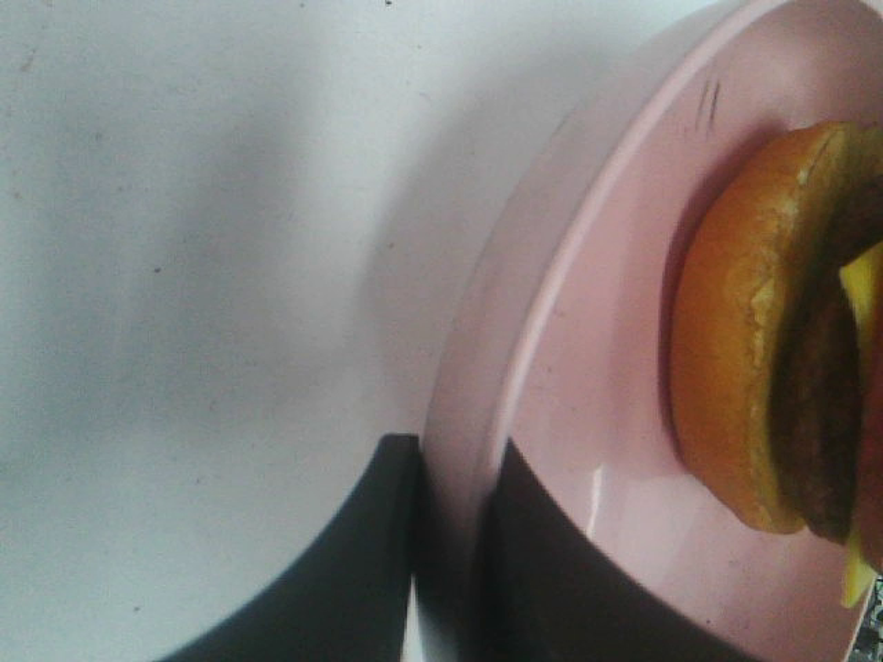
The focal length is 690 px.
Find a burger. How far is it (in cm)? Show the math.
Pixel: (752, 333)
Endpoints: (766, 532), (784, 133)
Span in the image = sqrt((784 - 766)**2 + (532 - 133)**2) = 399 px
Real span ~ 8.6 cm
Depth = focal length * real span / span in the image = 690 * 8.6 / 399 = 14.9 cm
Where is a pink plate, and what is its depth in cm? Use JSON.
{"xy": [580, 359], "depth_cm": 14.3}
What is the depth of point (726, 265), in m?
0.145
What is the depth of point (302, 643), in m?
0.061
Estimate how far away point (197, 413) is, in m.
0.151
